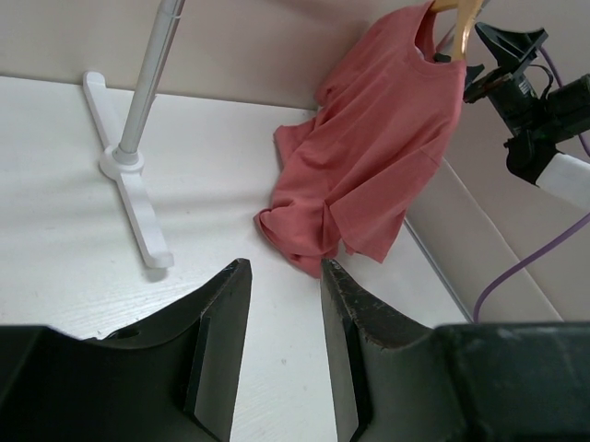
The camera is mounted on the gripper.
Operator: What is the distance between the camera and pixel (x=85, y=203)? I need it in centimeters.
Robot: 47.8 cm
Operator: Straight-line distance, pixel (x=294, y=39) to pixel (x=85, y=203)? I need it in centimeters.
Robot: 51.7 cm
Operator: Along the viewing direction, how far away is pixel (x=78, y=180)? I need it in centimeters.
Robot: 49.2 cm
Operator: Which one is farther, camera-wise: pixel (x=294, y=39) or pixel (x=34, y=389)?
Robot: pixel (x=294, y=39)
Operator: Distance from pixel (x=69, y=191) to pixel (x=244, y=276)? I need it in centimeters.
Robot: 44.9 cm
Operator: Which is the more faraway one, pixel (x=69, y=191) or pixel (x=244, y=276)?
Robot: pixel (x=69, y=191)
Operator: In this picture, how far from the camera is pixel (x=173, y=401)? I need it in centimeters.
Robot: 6.2 cm
